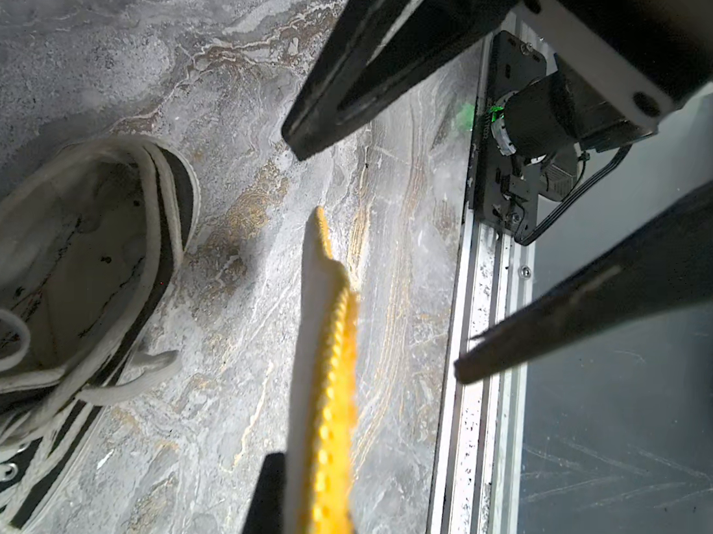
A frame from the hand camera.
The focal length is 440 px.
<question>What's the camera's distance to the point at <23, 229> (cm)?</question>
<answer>19.3 centimetres</answer>
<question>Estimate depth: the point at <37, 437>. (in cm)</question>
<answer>17.3 centimetres</answer>
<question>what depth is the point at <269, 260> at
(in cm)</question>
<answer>30.2 centimetres</answer>
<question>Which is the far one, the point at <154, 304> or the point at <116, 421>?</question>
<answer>the point at <116, 421></answer>
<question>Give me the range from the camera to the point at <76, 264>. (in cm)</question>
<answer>22.2 centimetres</answer>
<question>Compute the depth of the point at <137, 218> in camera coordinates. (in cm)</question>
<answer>23.8 centimetres</answer>
